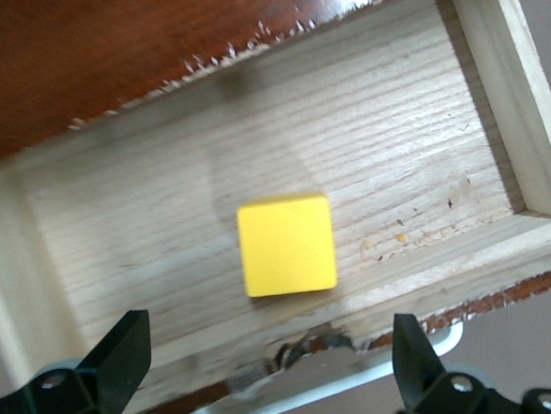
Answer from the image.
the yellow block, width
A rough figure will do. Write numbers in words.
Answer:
forty-eight millimetres
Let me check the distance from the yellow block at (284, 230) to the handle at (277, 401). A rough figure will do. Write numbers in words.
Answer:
one hundred four millimetres
